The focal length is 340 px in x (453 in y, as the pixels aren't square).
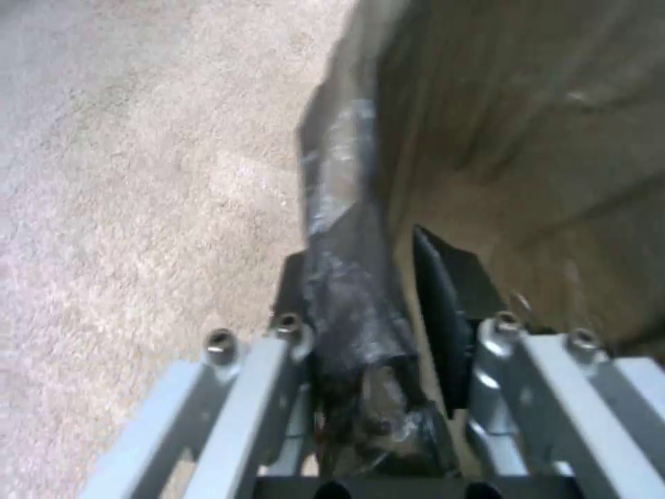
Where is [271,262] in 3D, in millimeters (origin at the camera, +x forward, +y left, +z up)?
(321, 58, -7)

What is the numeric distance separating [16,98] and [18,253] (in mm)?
148

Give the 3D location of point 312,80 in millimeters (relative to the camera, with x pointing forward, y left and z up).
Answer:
(425, 27, 161)

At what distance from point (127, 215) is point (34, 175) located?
94 millimetres

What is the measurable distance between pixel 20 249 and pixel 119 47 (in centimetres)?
21.2

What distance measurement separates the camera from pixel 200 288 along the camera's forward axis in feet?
0.99

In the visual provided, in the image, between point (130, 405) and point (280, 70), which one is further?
point (280, 70)

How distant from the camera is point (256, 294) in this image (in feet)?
1.01

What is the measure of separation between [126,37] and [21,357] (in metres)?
0.30

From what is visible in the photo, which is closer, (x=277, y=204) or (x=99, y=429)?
(x=99, y=429)

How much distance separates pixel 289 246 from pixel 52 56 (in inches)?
12.78

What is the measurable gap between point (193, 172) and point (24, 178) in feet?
0.50

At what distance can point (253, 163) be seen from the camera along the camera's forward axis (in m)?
0.36

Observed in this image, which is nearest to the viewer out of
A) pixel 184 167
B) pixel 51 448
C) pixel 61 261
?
pixel 51 448

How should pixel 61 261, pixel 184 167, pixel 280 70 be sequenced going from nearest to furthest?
pixel 61 261
pixel 184 167
pixel 280 70

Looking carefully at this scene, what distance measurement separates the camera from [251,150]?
0.37 metres

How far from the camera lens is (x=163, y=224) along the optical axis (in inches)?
12.68

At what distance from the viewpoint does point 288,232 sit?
0.34m

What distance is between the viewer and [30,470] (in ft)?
0.77

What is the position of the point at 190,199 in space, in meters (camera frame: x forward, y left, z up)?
(0.335, 0.142, 0.039)

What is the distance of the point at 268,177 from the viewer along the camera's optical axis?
0.36 metres

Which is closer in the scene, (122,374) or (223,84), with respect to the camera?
(122,374)

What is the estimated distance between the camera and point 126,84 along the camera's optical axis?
0.38m
